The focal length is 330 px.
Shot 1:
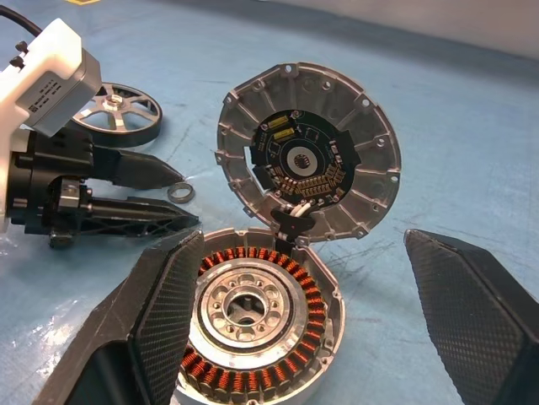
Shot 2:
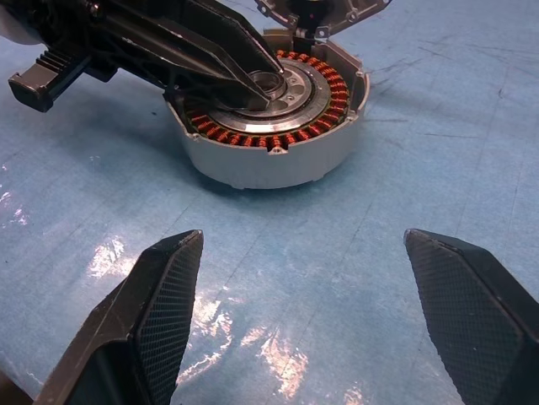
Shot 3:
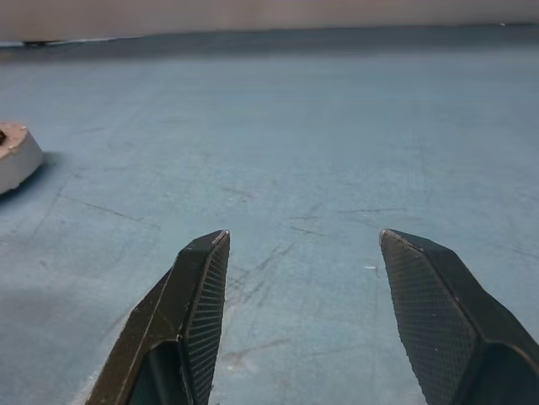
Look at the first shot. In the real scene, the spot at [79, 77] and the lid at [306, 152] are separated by 11.5 centimeters, point to point.
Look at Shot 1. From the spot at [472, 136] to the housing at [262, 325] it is 30.5 centimeters.
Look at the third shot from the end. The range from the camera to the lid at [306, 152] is 16.3 centimeters.
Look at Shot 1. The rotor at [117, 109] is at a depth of 29.7 centimeters.
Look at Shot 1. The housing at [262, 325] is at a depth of 15.7 centimeters.
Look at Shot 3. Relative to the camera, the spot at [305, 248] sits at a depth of 21.0 centimeters.
